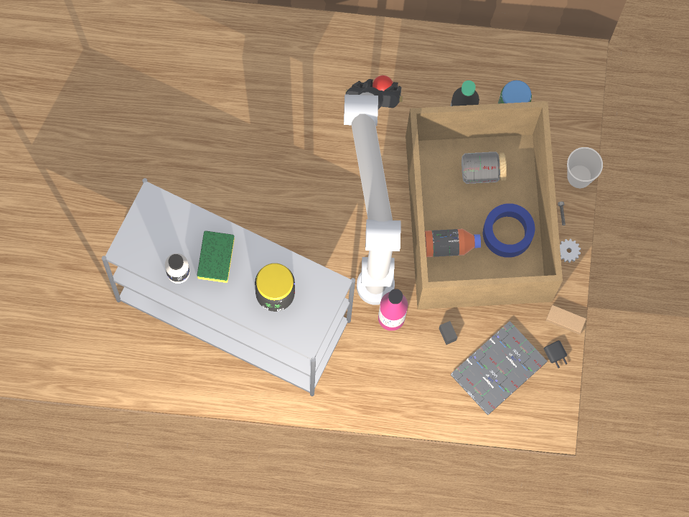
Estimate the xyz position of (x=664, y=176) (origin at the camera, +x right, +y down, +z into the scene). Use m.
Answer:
(0.838, -0.215, 6.233)

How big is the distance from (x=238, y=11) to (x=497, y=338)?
0.957 m

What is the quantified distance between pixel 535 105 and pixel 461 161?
27.1 centimetres

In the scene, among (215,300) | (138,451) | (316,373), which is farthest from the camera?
(138,451)

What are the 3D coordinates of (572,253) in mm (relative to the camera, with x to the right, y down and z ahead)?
(508, -12, 5303)

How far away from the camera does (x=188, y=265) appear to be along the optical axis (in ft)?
15.761

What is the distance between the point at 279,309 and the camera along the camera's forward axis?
483.1cm

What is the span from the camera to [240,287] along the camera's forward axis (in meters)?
4.858

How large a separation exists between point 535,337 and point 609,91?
3.995 feet

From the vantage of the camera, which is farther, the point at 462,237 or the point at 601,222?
the point at 601,222

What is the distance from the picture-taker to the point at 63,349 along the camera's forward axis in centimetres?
524.3

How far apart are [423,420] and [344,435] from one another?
2.827 feet

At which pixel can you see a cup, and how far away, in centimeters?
(583,166), 535.6 centimeters

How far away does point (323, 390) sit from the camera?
5.234 metres

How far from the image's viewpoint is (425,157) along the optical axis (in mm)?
5355

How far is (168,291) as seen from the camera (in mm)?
5056

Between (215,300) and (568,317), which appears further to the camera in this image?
(568,317)

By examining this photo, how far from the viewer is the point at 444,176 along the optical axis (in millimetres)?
5346
